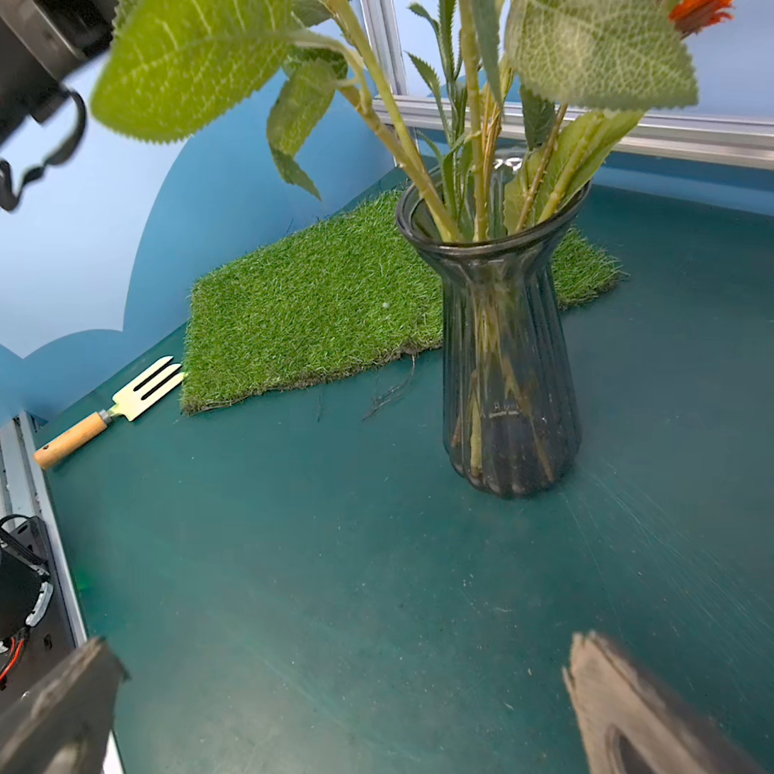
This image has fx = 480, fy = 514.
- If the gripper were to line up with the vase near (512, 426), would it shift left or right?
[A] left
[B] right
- [B] right
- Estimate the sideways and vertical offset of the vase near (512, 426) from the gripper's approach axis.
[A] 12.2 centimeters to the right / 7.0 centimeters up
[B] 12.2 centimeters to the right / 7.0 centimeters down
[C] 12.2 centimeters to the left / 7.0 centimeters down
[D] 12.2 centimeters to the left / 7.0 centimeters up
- [B] 12.2 centimeters to the right / 7.0 centimeters down
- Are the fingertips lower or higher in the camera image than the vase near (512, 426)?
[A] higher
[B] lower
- [B] lower
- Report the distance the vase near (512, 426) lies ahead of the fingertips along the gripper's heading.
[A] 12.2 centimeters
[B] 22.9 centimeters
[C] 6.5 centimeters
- [B] 22.9 centimeters
